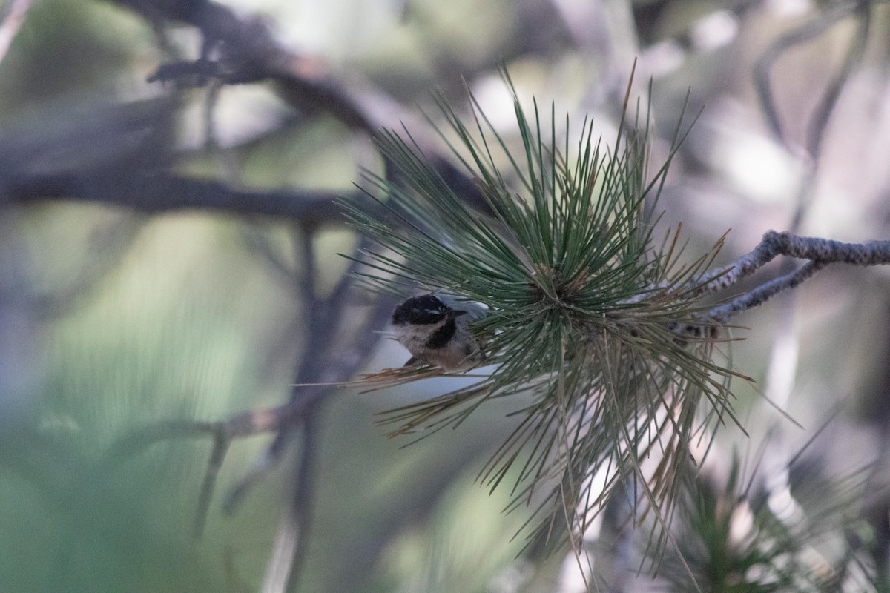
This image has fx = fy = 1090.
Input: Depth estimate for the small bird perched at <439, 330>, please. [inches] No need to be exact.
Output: 16in
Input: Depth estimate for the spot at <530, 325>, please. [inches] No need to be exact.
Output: 14in
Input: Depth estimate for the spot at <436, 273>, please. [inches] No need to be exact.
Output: 15in
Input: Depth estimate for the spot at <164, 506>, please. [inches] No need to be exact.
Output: 17in
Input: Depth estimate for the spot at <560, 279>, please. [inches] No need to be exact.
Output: 14in
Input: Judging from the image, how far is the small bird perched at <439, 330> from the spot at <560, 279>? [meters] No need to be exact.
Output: 0.05m
